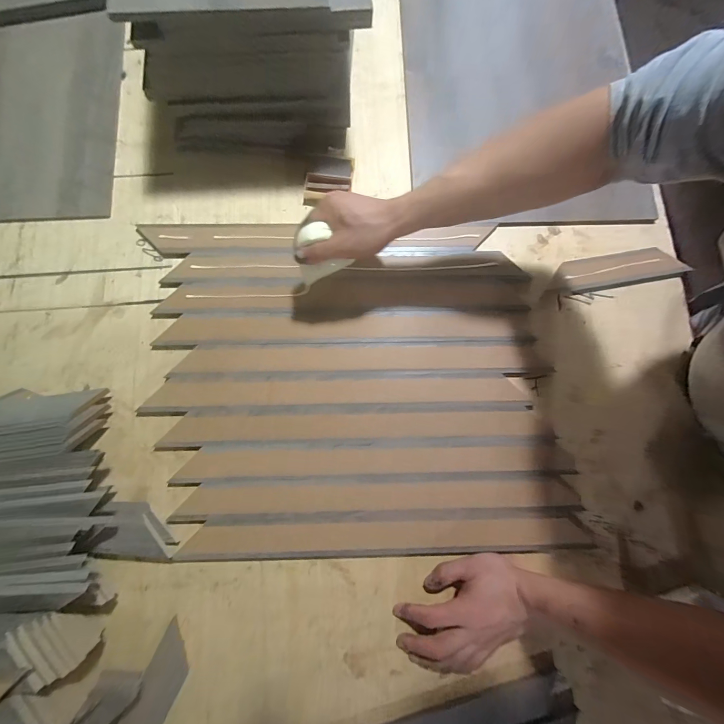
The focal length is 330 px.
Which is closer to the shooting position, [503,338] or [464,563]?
[464,563]

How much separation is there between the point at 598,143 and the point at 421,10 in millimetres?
487

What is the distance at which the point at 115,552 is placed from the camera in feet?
1.317

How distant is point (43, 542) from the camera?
357 mm

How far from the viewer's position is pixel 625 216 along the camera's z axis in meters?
0.508

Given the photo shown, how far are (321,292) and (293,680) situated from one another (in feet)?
1.595

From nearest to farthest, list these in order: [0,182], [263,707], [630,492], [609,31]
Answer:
1. [263,707]
2. [630,492]
3. [0,182]
4. [609,31]

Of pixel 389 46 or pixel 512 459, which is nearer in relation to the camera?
pixel 512 459

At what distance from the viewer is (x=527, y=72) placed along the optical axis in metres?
0.564

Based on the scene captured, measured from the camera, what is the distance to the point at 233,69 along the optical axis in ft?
1.342

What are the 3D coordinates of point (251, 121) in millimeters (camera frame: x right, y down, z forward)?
(-158, -342, 468)

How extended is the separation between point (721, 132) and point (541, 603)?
43.9 cm

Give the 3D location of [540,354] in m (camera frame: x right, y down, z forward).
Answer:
(0.248, -0.011, 0.457)

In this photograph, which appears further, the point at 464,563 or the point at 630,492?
the point at 630,492

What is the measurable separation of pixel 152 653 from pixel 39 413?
32.3 cm

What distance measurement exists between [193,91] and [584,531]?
0.768 meters

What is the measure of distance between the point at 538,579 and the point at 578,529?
3.98 inches

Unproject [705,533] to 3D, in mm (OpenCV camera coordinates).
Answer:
(442, 221, 423)

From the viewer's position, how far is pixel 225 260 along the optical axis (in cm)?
47.1

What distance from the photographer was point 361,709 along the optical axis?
384 mm

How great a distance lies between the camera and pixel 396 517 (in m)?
0.419

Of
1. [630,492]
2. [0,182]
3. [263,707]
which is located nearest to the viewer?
[263,707]

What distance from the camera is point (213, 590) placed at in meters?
0.411
